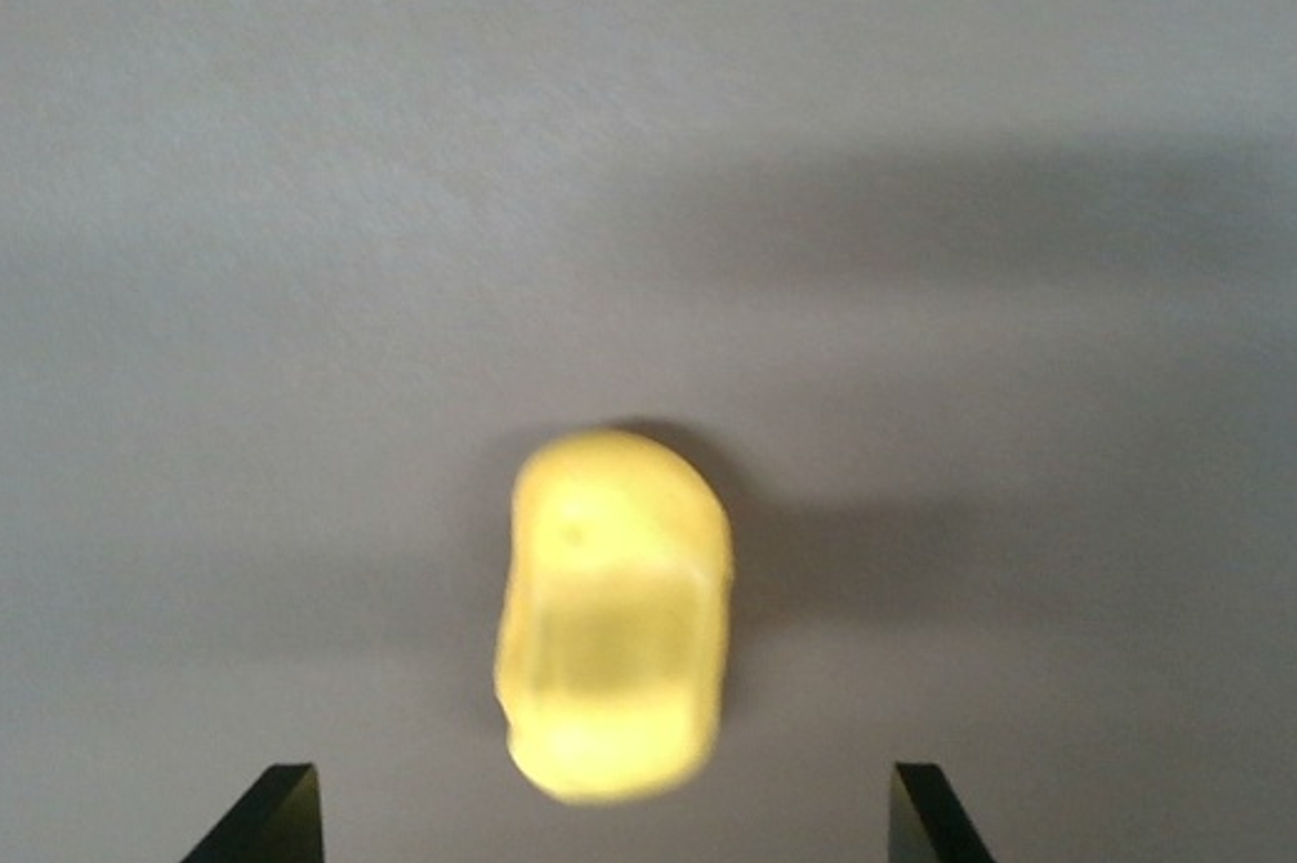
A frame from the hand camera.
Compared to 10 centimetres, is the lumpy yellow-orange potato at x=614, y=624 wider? nope
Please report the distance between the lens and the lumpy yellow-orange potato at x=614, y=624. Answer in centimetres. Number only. 21
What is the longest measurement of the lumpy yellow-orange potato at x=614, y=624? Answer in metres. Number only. 0.09
